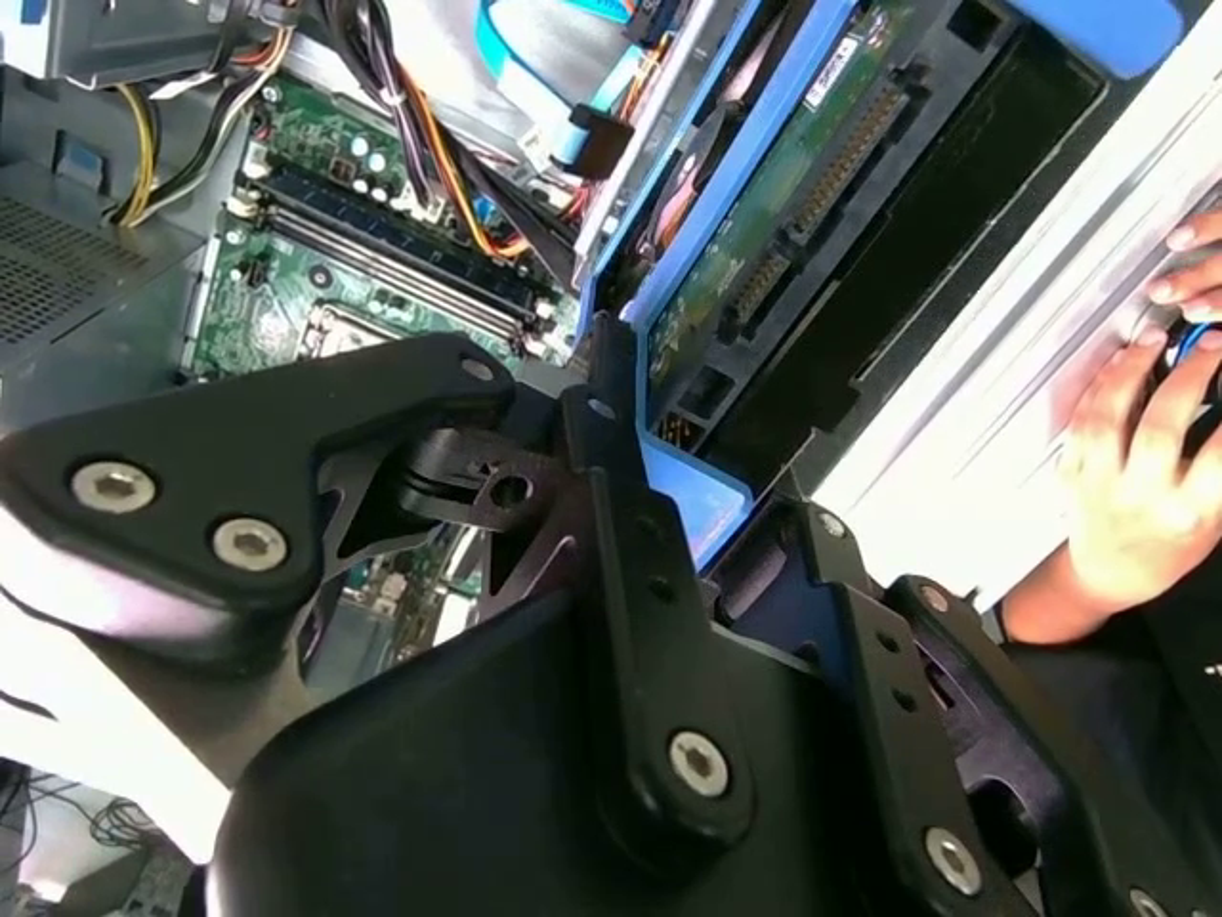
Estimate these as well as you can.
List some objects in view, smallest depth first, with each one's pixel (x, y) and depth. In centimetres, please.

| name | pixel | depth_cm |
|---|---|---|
| blue flat cable | [516, 79] | 17.3 |
| multicolored wire bundle | [359, 29] | 26.6 |
| green circuit board | [338, 140] | 34.2 |
| multicolored wire bundle | [147, 195] | 34.3 |
| green motherboard | [319, 249] | 36.3 |
| green circuit board | [273, 300] | 38.5 |

